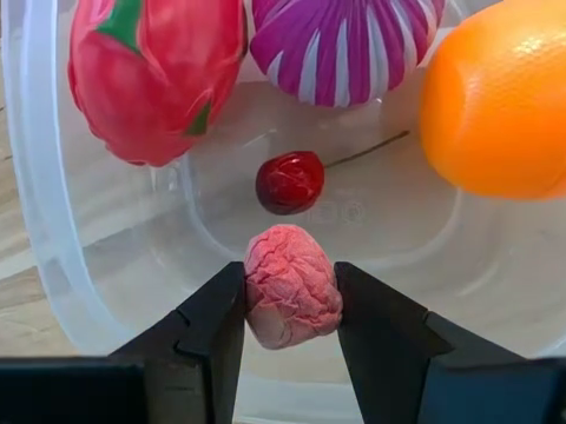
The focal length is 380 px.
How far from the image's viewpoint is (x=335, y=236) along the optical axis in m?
0.15

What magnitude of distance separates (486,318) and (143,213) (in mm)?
141

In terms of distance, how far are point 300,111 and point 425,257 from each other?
73mm

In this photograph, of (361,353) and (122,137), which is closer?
(361,353)

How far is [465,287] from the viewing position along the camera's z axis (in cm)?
15.0

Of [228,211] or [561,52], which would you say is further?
[228,211]

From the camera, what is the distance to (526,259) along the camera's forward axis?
14.7cm

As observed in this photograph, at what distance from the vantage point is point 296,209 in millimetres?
122

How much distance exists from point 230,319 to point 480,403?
0.04 metres

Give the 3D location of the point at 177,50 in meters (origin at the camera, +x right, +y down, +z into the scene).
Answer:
(-0.026, -0.039, 0.091)

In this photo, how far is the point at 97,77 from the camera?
0.309 feet

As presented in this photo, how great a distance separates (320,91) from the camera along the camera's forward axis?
101mm

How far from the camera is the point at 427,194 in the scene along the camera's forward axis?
0.473ft

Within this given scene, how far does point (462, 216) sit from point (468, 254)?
15 mm

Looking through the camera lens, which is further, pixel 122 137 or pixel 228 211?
pixel 228 211

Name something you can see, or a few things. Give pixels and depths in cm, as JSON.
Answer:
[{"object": "purple striped bulb", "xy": [344, 47], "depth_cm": 9.1}, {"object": "red dragon fruit", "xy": [155, 72], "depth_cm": 9.1}, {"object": "pink wrinkled fruit", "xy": [291, 289], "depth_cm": 9.2}, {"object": "dark cherry", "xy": [291, 183], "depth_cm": 11.9}]

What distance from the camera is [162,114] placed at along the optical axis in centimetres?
9.8

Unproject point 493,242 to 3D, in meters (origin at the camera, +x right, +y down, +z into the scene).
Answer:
(0.078, 0.011, 0.146)
